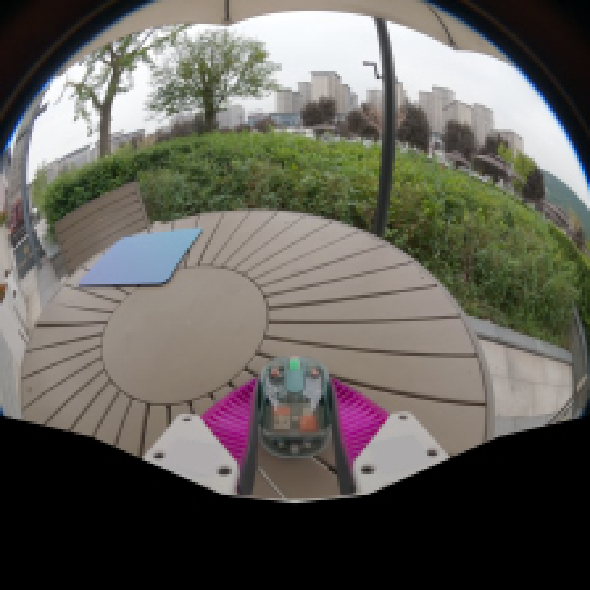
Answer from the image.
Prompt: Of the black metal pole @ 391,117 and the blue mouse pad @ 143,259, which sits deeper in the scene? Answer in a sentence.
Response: Comparing how far the black metal pole @ 391,117 and the blue mouse pad @ 143,259 are from the camera, the farther is the black metal pole.

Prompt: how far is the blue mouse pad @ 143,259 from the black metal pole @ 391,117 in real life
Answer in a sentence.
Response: The straight-line distance between the black metal pole @ 391,117 and the blue mouse pad @ 143,259 is 0.838 metres.

